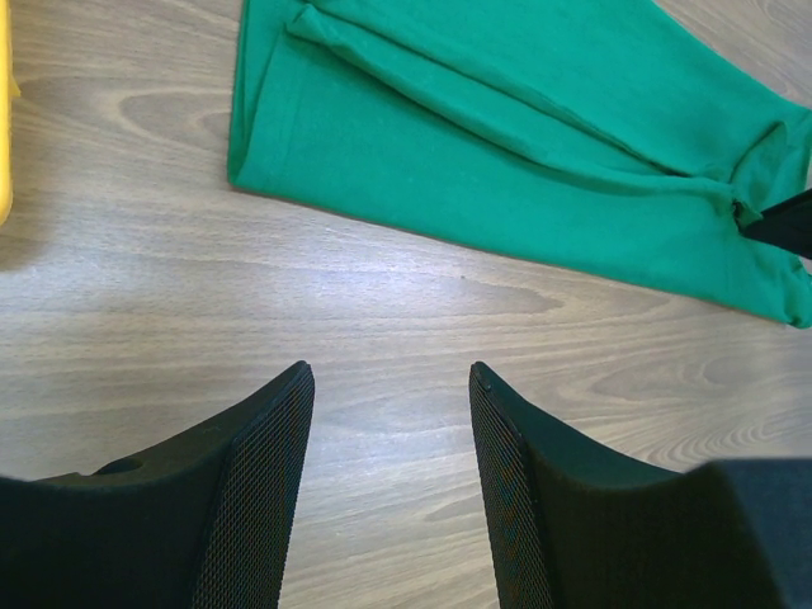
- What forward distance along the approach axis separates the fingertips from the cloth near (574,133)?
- About 0.250m.
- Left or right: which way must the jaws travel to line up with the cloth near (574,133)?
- Right.
